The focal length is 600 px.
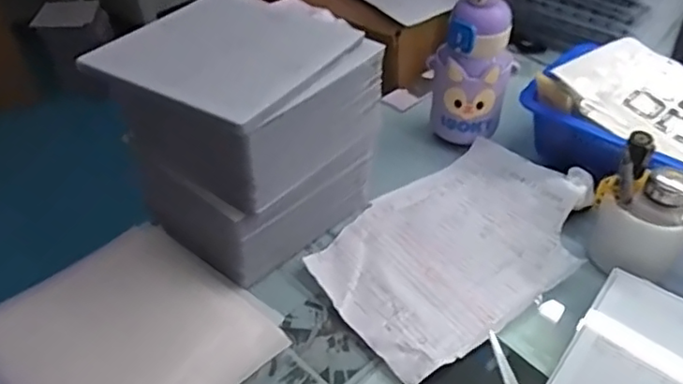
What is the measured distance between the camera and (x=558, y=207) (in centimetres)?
62.6

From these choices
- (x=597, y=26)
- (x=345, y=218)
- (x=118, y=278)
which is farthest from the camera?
(x=597, y=26)

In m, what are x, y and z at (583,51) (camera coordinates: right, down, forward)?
(0.305, -0.177, 0.759)

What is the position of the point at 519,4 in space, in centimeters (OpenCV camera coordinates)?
(27.9, -29.3, 94.7)

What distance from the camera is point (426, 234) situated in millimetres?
635

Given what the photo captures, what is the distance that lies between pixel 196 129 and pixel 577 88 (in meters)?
0.465

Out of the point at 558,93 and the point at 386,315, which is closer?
the point at 386,315

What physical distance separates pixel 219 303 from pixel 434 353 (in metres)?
0.207

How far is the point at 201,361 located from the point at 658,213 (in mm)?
436

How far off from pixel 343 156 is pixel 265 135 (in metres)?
0.122

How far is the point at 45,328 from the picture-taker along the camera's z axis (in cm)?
54.6

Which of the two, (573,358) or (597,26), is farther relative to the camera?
(597,26)

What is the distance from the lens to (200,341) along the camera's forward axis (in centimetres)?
54.5

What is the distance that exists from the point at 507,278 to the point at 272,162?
0.858 ft

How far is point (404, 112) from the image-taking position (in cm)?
81.2

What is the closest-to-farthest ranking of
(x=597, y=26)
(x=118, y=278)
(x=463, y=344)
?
(x=463, y=344), (x=118, y=278), (x=597, y=26)

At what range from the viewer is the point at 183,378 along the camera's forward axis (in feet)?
1.692

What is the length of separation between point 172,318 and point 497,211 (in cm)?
35.4

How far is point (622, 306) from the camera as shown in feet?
1.742

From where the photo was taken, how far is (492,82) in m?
0.689

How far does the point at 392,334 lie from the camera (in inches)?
21.01

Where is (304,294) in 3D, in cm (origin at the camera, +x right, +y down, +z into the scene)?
(-3.7, 10.0, 58.1)

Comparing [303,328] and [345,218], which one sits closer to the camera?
[303,328]
